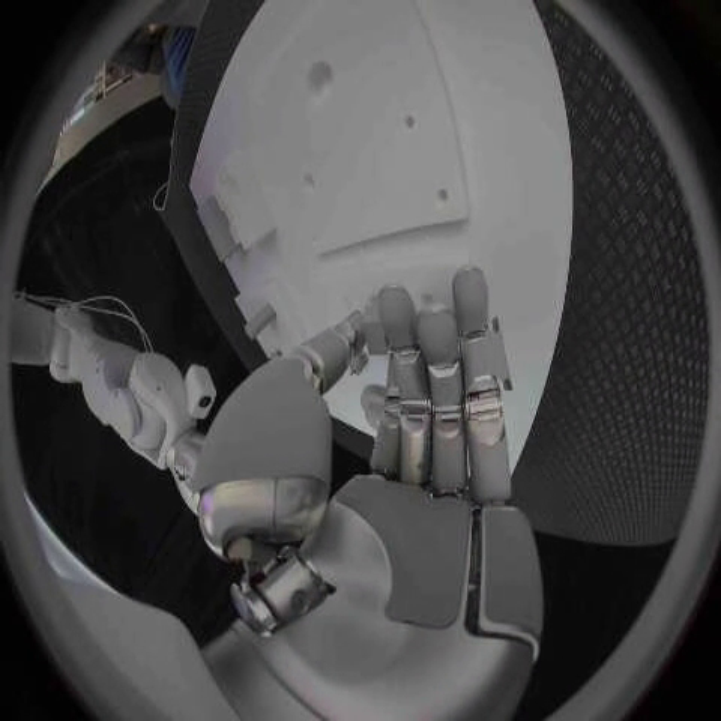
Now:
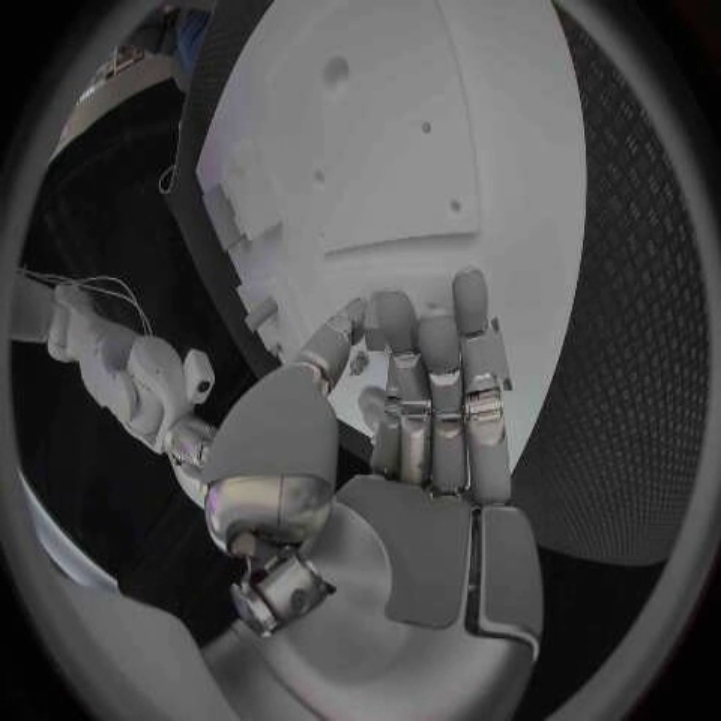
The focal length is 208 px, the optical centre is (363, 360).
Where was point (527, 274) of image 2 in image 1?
[519, 256]
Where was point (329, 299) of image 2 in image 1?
[326, 301]
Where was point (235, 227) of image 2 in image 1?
[230, 237]
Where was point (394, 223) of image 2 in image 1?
[384, 218]
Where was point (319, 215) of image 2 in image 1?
[311, 218]
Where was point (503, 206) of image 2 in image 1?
[491, 191]
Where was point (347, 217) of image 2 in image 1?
[339, 217]
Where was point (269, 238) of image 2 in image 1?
[264, 245]
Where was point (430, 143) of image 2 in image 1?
[414, 138]
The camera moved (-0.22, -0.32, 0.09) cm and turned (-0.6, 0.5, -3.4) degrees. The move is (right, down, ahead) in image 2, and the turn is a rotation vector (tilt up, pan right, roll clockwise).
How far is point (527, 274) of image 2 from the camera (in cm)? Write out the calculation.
Match in image 1: (519, 256)
Lens distortion: too large to triangulate
Estimated depth ≈ 7.8 cm
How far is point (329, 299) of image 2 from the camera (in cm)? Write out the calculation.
Match in image 1: (326, 301)
Lens distortion: too large to triangulate
Estimated depth ≈ 17.3 cm
